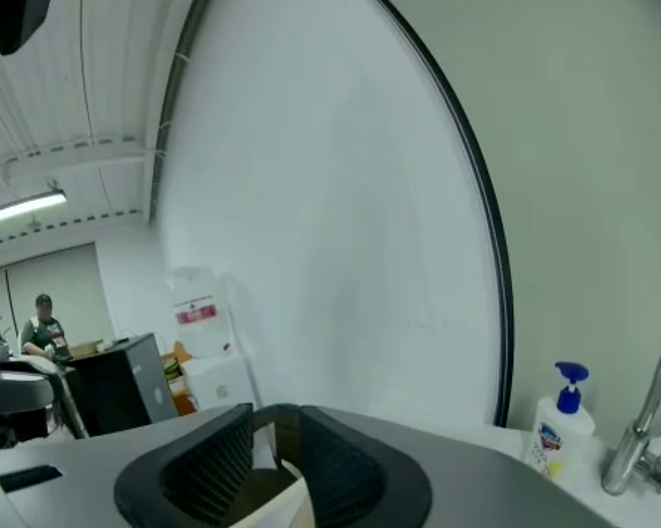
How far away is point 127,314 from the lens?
2369 mm

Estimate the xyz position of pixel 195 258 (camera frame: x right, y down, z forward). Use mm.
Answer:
(-928, -60, 1381)

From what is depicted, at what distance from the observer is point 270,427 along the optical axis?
0.751 metres

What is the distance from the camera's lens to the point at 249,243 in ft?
2.668

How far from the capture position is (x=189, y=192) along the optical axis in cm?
126.1

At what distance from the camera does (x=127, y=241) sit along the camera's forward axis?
2.536 metres

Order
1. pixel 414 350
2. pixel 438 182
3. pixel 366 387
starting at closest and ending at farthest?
1. pixel 438 182
2. pixel 414 350
3. pixel 366 387

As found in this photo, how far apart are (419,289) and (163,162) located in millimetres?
2526

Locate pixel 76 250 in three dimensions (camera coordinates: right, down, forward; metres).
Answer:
(-3.674, -0.341, 2.028)

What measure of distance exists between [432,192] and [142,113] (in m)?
2.255

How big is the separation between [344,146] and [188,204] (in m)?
1.321

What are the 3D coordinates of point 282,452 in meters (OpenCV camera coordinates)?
(-0.159, 0.760, 0.706)

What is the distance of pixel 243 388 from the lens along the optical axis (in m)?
0.900

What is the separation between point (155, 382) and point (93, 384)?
0.941 feet

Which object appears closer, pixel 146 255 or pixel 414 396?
pixel 414 396

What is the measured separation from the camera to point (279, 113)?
1.910ft

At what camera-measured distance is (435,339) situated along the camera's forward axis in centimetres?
39.8

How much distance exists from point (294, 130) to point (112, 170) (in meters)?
2.588

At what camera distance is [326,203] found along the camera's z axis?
0.530m

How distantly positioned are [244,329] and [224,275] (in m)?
0.301

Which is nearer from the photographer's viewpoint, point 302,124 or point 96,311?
point 302,124

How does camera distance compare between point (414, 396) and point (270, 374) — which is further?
point (270, 374)

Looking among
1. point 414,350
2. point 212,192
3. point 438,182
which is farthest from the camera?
point 212,192
